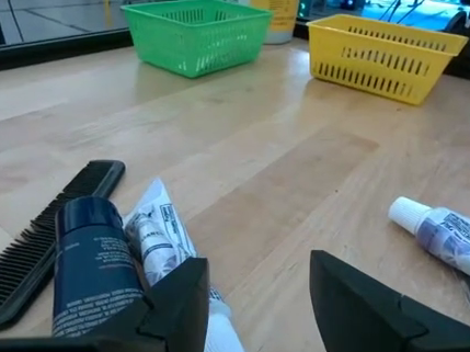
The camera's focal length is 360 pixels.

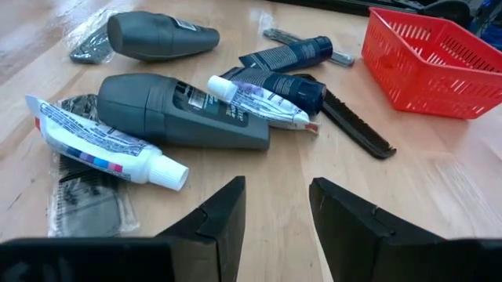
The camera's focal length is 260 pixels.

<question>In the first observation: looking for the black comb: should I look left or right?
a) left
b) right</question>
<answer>a</answer>
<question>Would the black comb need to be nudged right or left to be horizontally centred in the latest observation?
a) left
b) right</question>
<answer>a</answer>
